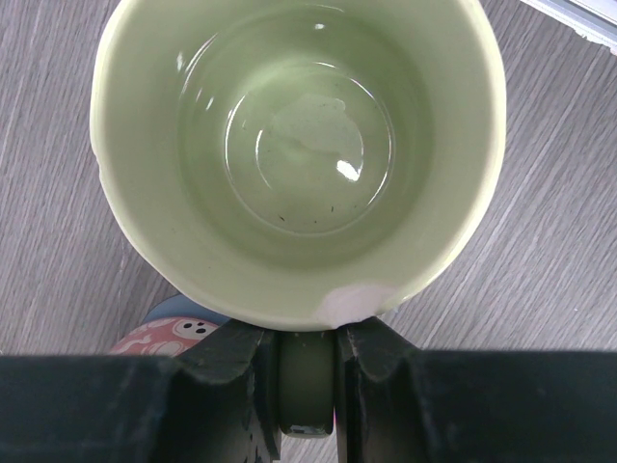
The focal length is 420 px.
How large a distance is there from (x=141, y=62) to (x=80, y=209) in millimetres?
129

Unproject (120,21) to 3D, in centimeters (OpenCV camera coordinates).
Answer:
(-4.1, -4.5, 9.1)

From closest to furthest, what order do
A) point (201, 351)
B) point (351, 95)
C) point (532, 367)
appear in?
point (532, 367), point (201, 351), point (351, 95)

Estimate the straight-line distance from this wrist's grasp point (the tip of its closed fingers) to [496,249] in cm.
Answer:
9.8

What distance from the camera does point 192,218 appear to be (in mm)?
114

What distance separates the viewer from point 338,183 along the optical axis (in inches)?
5.40

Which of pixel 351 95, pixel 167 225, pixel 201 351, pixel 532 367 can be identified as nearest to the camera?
pixel 532 367

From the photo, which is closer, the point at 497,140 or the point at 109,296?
the point at 497,140

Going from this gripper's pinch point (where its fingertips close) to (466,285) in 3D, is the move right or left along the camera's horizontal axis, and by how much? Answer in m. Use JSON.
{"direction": "right", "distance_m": 0.075}

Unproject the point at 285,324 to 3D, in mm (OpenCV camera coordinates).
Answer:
(-5, 22, 98)

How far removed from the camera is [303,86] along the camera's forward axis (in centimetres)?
13.5

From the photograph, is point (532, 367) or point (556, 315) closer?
point (532, 367)

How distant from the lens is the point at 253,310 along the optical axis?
9.8cm

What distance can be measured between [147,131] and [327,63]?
5.9 centimetres

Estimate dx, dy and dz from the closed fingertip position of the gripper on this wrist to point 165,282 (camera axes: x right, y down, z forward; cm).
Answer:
(-7.1, 0.5, 5.8)

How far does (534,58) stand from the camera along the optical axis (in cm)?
17.4

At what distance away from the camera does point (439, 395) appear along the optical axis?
1.25 inches

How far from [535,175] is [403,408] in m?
0.176

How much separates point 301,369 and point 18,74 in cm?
18.9

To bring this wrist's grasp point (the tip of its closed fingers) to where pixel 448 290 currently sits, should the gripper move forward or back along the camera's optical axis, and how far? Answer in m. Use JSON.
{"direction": "forward", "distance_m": 0.048}

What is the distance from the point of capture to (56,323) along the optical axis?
216 mm

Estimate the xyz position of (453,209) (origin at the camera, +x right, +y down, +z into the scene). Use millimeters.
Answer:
(35, -5, 100)

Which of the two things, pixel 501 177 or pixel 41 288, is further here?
pixel 41 288

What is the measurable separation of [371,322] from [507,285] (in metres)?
0.124

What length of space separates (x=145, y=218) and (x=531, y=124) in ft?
0.537

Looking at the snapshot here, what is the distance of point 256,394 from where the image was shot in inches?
2.61

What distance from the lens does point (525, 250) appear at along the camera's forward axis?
0.625ft
